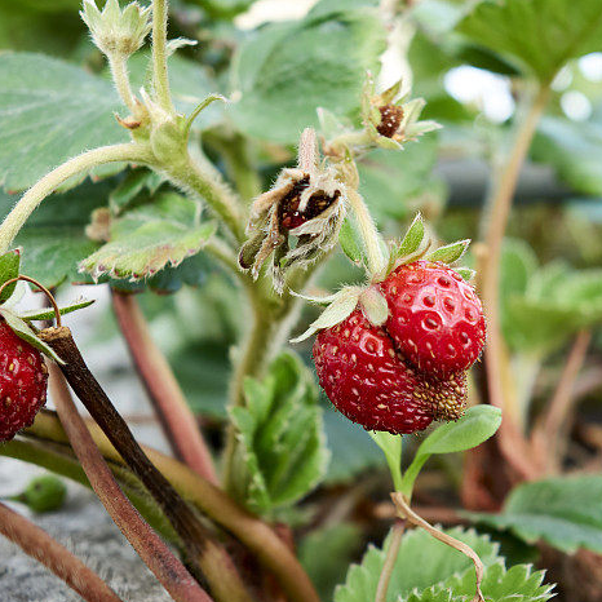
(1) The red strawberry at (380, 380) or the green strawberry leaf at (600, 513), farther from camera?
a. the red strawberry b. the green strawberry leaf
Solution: b
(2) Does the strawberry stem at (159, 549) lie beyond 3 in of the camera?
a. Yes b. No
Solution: a
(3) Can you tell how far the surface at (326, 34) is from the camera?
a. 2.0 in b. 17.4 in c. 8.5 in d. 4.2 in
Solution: c
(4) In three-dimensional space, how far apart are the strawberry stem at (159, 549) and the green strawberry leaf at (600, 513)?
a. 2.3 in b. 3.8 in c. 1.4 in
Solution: b
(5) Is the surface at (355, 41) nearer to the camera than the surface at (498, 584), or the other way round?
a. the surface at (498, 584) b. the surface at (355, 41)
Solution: a
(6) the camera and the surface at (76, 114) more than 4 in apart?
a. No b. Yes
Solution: b
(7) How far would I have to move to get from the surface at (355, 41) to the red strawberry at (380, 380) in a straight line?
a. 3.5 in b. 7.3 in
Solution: a
